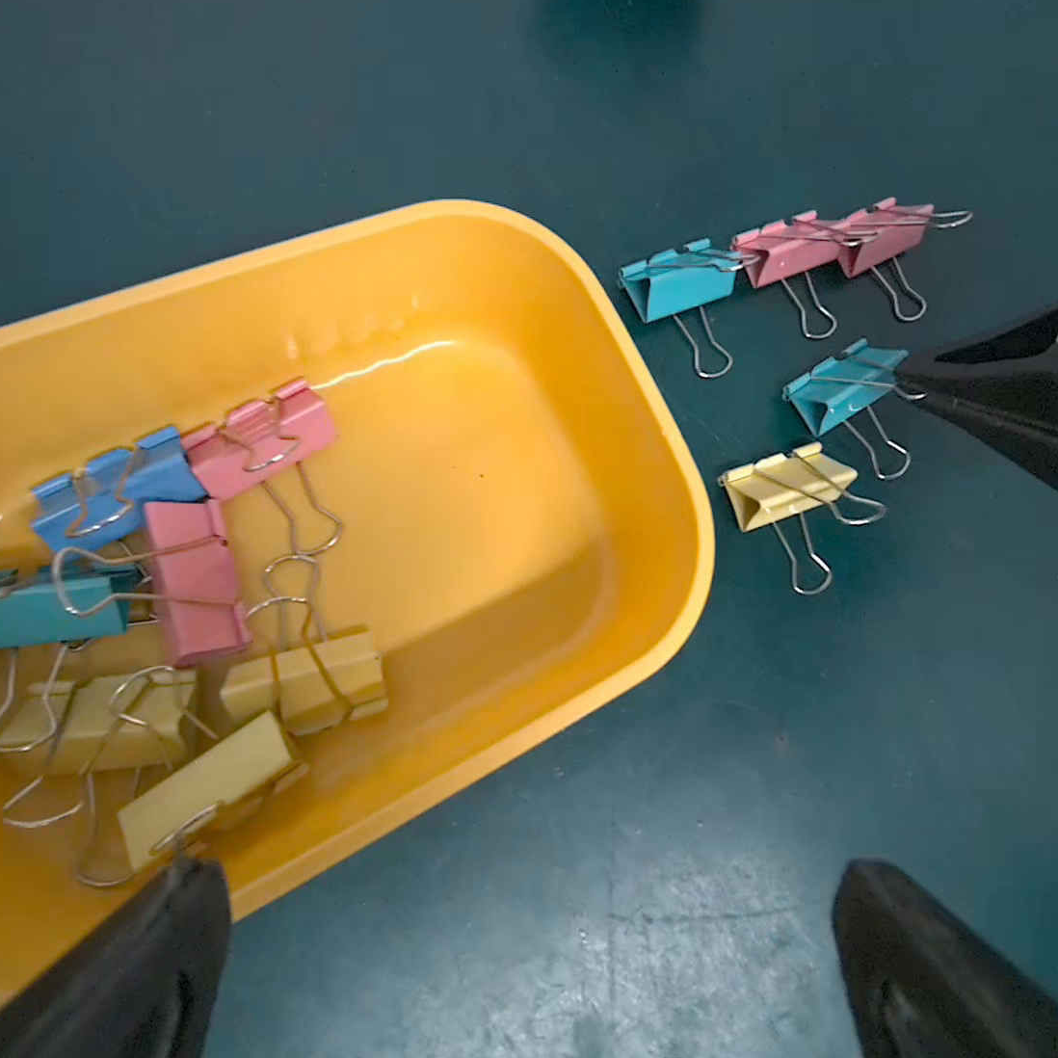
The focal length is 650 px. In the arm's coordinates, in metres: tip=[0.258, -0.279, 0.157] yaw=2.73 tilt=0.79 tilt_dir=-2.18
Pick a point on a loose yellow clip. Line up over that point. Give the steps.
Loose yellow clip: pixel (788, 488)
Spot straight below the gripper: (459, 812)
Offset right in the picture: about 0.133 m
Offset up in the picture: about 0.117 m
Picture right, in the arm's axes = (cos(yaw), sin(yaw)) = (cos(2.73), sin(2.73)) = (-0.916, 0.400)
Picture up, in the arm's axes = (-sin(yaw), cos(yaw)) = (-0.400, -0.916)
Move = offset right * picture right + offset up * picture up = 0.133 * (-0.916, 0.400) + 0.117 * (-0.400, -0.916) = (-0.169, -0.054) m
Goal = tip + move = (0.258, -0.279) + (-0.169, -0.054) = (0.089, -0.333) m
Distance to move = sqrt((-0.169)^2 + (-0.054)^2) = 0.177 m
Lined up already (within 0.02 m)? 0.177 >= 0.02, so no
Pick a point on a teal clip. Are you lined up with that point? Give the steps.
Teal clip: pixel (842, 391)
Spot straight below the gripper: (459, 812)
Offset right in the picture: about 0.163 m
Offset up in the picture: about 0.161 m
Picture right, in the arm's axes = (cos(yaw), sin(yaw)) = (cos(2.73), sin(2.73)) = (-0.916, 0.400)
Picture up, in the arm's axes = (-sin(yaw), cos(yaw)) = (-0.400, -0.916)
Move = offset right * picture right + offset up * picture up = 0.163 * (-0.916, 0.400) + 0.161 * (-0.400, -0.916) = (-0.214, -0.082) m
Goal = tip + move = (0.258, -0.279) + (-0.214, -0.082) = (0.044, -0.361) m
Distance to move = sqrt((-0.214)^2 + (-0.082)^2) = 0.229 m
Lined up (within 0.02 m)? 0.229 >= 0.02, so no
